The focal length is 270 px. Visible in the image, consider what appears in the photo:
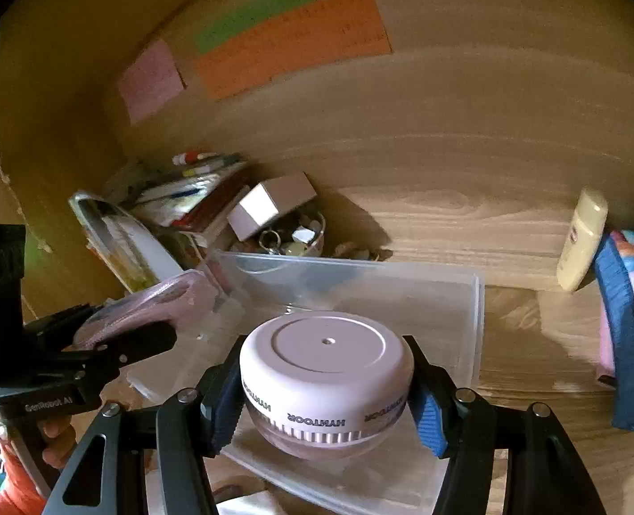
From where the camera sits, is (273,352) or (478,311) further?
(478,311)

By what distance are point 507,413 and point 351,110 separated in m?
0.247

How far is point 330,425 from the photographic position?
0.064 meters

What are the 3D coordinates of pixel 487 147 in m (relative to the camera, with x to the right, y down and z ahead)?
(0.147, -0.099, 0.192)

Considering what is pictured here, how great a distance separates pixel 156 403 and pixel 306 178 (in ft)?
0.860

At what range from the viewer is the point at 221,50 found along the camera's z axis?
21.4 centimetres

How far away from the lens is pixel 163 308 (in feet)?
0.450

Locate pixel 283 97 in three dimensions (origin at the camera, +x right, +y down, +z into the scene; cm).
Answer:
(-3.4, -15.9, 23.8)

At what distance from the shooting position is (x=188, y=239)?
0.281 meters

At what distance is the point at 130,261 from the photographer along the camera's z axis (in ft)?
1.090

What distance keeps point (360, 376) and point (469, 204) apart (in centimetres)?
23.2

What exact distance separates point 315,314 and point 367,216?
0.212 meters

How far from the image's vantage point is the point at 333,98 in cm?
22.2

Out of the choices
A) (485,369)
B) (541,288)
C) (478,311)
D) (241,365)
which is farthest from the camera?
(541,288)

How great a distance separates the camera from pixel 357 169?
10.50 inches

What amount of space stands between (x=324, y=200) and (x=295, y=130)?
8.8 cm

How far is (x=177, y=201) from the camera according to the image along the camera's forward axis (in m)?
0.260

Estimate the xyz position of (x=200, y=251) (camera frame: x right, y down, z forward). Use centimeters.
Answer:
(-12.9, -0.8, 28.7)

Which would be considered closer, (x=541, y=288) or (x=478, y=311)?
(x=478, y=311)

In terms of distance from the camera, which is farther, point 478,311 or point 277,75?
point 277,75

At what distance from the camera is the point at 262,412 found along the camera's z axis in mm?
71

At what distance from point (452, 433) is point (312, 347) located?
0.171 ft

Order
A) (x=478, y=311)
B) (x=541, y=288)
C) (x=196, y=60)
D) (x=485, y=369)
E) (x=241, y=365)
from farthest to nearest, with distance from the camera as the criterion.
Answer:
(x=196, y=60)
(x=541, y=288)
(x=485, y=369)
(x=478, y=311)
(x=241, y=365)
